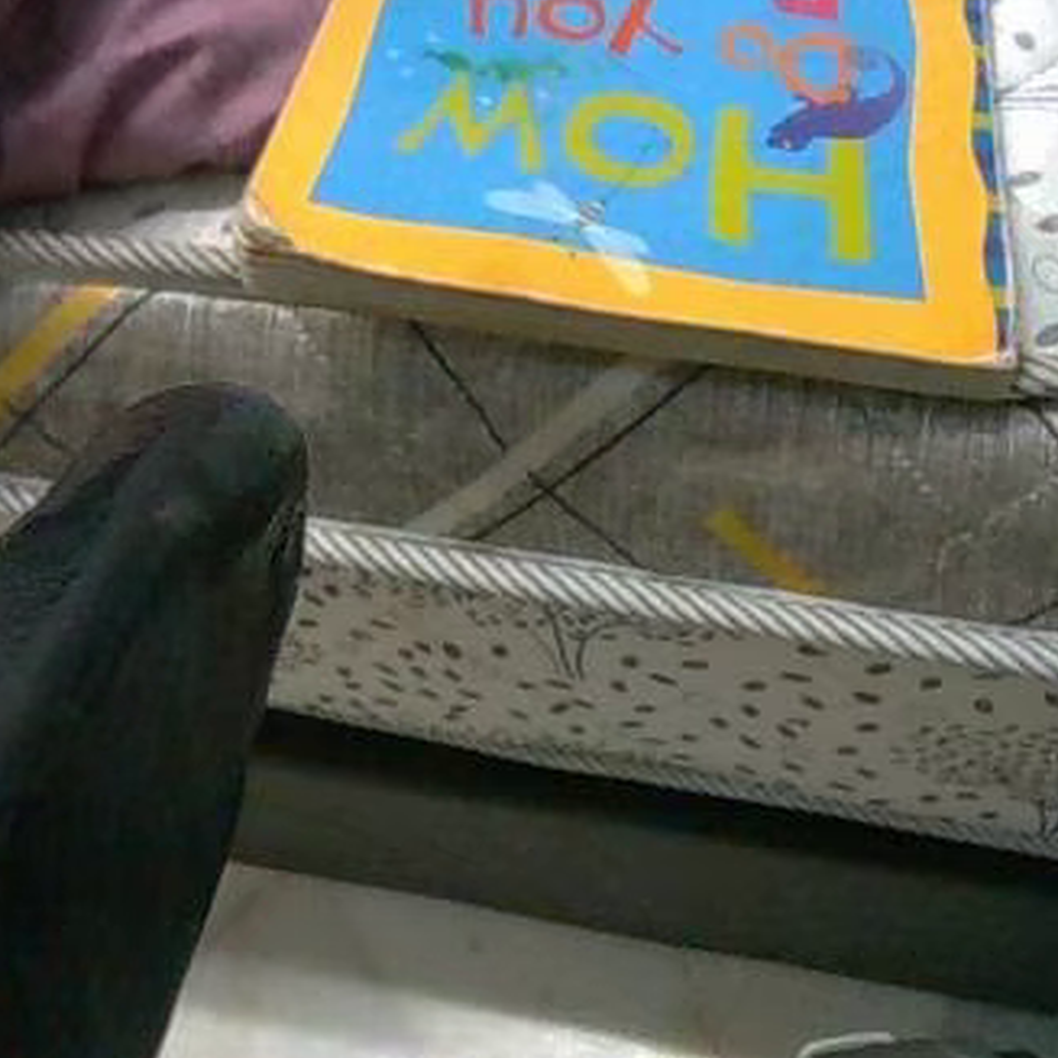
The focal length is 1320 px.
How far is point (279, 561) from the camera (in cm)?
9.5
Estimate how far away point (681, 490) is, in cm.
30.7
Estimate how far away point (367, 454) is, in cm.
32.6
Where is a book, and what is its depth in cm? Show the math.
Position in the image: (651, 88)
Edges: (327, 19), (999, 139)
Apparent size = √((999 − 327)² + (139 − 19)²) = 683 px
Physical size ≈ 16.6 cm
Distance = focal length × physical size ÷ apparent size = 1320 × 16.6 ÷ 683 = 32.1 cm
